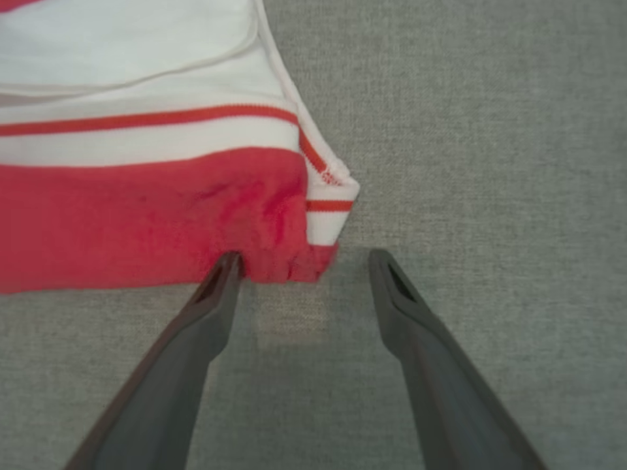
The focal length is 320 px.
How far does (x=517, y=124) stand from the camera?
0.111 metres

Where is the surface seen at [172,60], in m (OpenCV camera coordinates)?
(-0.051, -0.063, 0.112)

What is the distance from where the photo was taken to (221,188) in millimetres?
107

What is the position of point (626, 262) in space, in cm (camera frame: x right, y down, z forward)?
(10.2, 0.9, 10.7)

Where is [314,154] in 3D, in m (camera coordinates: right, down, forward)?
(0.000, -0.027, 0.109)

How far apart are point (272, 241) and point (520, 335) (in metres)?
0.085

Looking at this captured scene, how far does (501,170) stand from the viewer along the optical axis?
0.358 feet

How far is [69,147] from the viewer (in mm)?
109

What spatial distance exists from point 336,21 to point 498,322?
4.59 inches

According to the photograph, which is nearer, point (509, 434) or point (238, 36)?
point (509, 434)

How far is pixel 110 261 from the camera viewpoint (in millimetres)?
107

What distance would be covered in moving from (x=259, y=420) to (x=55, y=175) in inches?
4.42

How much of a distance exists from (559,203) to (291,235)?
3.48 inches

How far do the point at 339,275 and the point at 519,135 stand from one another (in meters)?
0.077

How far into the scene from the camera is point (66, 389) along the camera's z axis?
10.7 cm

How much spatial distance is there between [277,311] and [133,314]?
51 mm

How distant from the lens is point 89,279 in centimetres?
10.7

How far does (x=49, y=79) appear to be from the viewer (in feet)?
0.352

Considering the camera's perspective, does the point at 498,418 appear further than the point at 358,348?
No

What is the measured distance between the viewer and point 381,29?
11.4 centimetres
